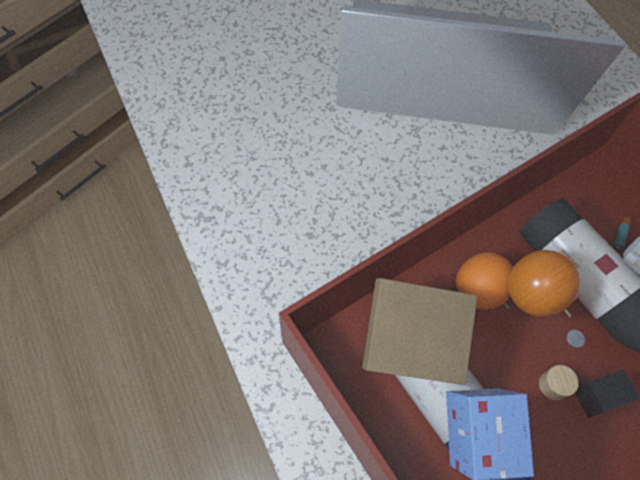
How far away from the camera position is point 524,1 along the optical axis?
1.050 meters

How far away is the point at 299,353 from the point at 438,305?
0.555 feet

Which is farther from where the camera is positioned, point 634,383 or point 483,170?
point 483,170

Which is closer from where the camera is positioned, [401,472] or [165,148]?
[401,472]

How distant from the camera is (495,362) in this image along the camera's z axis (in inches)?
29.52

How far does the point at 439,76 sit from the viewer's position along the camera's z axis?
0.816 meters

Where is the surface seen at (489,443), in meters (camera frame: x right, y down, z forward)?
(0.166, 0.199, 0.562)

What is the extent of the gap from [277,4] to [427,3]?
0.271m

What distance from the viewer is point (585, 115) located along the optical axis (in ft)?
3.073

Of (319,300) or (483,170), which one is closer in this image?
(319,300)

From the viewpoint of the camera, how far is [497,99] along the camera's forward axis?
84.7cm

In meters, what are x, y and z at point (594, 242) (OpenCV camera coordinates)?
(0.356, 0.003, 0.746)

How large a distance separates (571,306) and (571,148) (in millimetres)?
219

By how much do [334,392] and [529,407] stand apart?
27.7cm

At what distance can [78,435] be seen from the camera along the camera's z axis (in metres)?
1.409

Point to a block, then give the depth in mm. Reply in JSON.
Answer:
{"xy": [606, 393], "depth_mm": 690}

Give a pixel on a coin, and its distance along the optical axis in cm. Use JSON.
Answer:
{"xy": [575, 338], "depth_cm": 76.5}

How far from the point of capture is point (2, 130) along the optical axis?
1.648m

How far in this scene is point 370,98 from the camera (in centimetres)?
89.4
